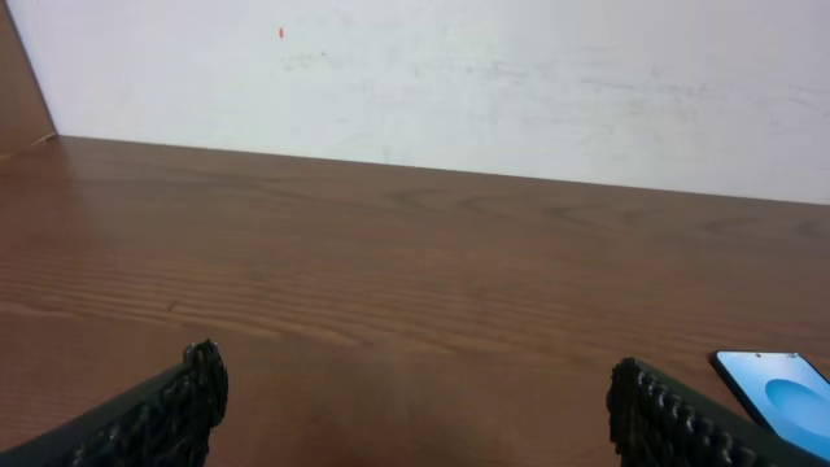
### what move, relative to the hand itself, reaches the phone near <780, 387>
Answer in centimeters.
26.3 cm to the right, 16.0 cm down and 15.2 cm forward, gripper frame.

